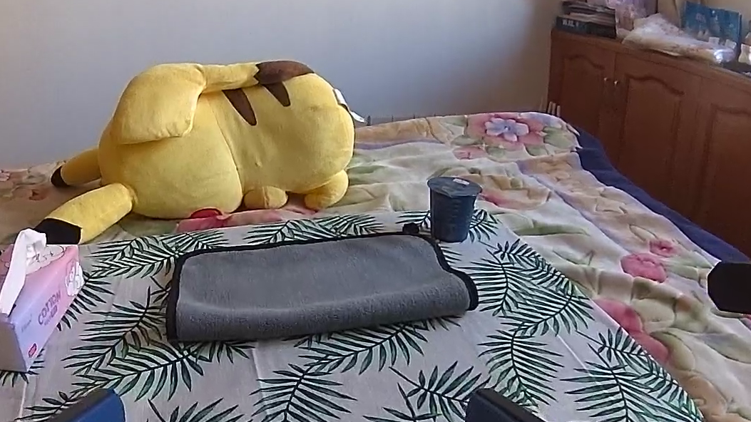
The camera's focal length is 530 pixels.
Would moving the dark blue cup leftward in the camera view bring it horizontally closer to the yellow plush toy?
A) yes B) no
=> A)
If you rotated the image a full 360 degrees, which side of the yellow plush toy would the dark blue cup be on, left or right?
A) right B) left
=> A)
